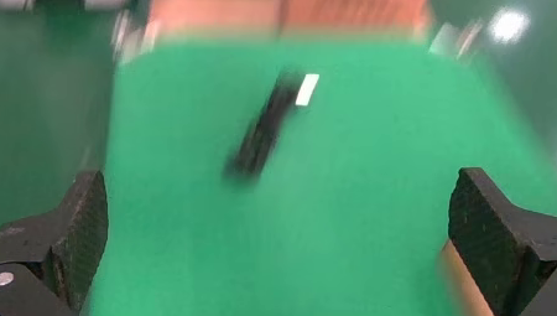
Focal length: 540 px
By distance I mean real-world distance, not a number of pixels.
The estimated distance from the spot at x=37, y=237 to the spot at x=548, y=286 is 3.9 in.
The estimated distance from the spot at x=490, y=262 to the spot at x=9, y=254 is 4.1 in.
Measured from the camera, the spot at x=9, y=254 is 4.1 in away.
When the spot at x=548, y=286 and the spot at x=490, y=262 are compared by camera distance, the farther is the spot at x=490, y=262.
